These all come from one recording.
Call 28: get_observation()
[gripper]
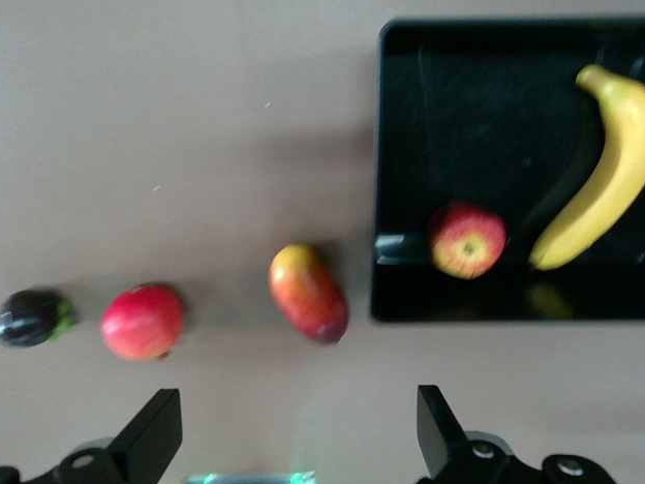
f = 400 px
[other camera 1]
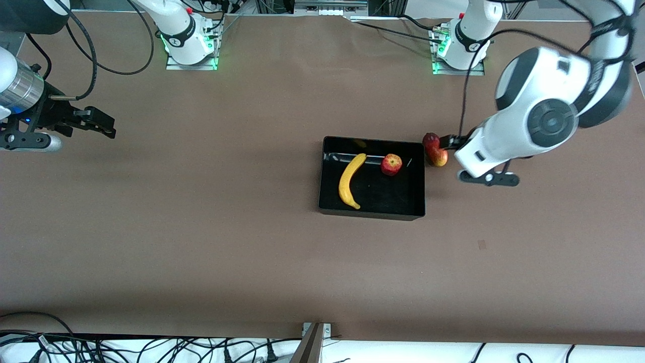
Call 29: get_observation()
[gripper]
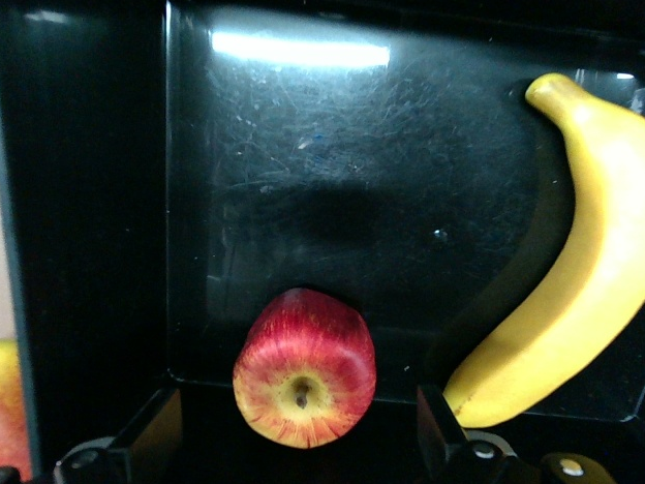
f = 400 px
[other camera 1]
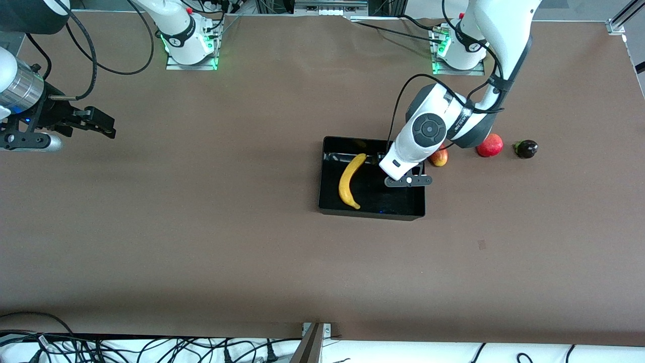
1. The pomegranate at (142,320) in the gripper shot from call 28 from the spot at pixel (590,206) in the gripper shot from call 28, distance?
45.8cm
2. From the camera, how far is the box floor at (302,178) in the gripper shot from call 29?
21.3cm
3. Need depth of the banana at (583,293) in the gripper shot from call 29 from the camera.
19.1cm
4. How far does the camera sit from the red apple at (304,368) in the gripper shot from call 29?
17.3cm
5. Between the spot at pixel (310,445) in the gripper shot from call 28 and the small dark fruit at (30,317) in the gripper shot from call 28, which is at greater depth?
the spot at pixel (310,445) in the gripper shot from call 28
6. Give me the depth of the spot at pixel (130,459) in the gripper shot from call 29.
11.3cm
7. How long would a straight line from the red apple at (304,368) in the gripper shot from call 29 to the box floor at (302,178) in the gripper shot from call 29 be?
9.7cm
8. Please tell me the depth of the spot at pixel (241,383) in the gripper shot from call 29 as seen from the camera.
17.7cm
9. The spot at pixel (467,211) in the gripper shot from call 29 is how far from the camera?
21.7cm
